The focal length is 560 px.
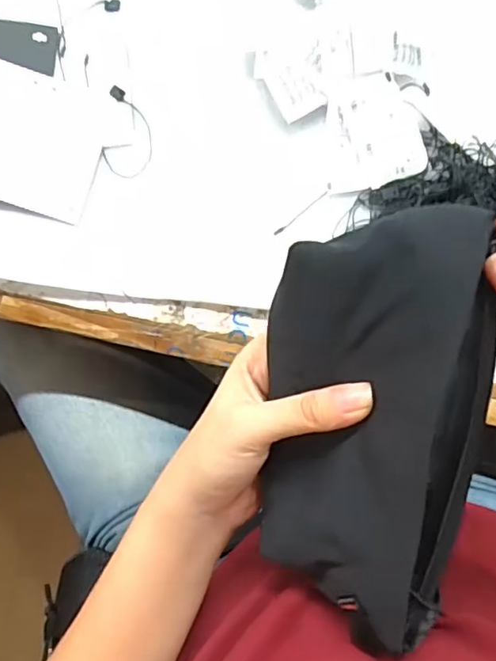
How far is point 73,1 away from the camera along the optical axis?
1.331 feet

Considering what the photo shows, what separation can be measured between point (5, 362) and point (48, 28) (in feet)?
0.882

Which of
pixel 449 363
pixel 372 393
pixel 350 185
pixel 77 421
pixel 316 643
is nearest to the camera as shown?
pixel 449 363

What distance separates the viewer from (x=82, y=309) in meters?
0.395

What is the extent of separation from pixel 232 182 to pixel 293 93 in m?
0.068

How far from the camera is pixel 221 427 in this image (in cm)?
25.9

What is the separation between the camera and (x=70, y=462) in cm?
44.8

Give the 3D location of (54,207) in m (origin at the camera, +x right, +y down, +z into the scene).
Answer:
(-0.136, -0.086, 0.397)

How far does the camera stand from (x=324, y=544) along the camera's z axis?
0.248 metres

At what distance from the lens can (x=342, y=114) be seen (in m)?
0.373

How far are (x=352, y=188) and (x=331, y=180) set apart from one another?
0.015 m

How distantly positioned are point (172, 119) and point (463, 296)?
0.865 feet

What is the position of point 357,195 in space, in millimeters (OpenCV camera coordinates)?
(71, -87, 373)

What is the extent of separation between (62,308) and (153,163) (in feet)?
0.392

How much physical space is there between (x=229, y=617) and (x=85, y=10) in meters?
0.407

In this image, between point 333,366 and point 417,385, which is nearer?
point 417,385

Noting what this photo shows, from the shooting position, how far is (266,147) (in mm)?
386

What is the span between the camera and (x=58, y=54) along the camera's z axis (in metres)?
0.405

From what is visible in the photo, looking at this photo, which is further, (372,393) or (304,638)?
(304,638)

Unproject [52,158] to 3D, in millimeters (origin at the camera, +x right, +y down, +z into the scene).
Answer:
(-137, -120, 398)

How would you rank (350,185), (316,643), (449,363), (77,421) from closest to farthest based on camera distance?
1. (449,363)
2. (316,643)
3. (350,185)
4. (77,421)

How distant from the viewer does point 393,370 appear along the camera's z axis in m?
0.225

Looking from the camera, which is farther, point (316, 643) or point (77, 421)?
point (77, 421)
